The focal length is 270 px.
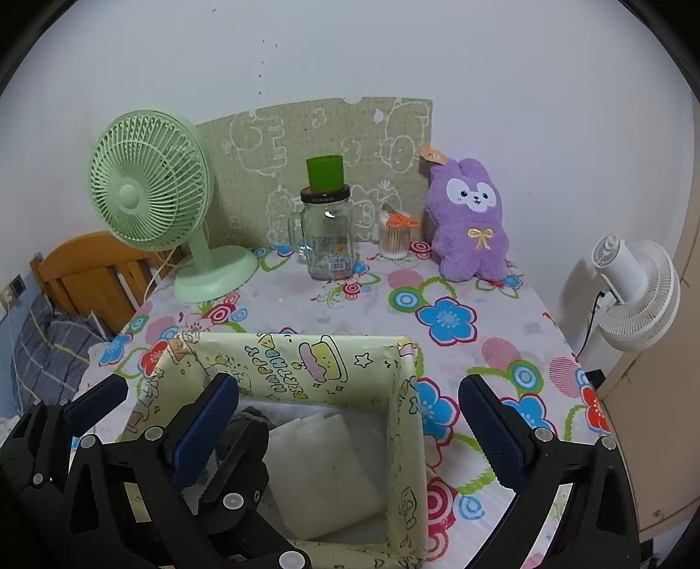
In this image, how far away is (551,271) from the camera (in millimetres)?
547

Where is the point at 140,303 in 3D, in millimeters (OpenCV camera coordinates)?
(-603, 9, 615)

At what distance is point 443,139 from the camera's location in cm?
39.9

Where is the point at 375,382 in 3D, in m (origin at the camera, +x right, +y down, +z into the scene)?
(0.022, 0.065, 0.208)

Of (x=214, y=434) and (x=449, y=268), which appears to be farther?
(x=449, y=268)

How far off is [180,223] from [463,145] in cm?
48.2

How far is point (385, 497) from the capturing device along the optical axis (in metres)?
0.156

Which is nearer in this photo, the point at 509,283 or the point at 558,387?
the point at 558,387

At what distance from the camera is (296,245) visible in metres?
0.528

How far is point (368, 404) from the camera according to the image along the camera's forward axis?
22.4 centimetres

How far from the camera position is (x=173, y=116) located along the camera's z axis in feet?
0.690

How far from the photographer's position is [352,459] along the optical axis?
0.540 ft

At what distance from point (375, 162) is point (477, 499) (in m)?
0.500

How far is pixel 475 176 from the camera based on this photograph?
38.9 cm

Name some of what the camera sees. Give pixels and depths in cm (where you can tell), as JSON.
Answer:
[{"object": "purple plush toy", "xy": [470, 223], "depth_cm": 36.9}, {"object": "white fan", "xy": [635, 289]}, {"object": "white cloth", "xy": [324, 464], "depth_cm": 15.7}]

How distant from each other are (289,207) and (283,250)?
0.085 m

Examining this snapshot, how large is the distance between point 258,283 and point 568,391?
0.475 meters

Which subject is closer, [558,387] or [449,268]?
[558,387]
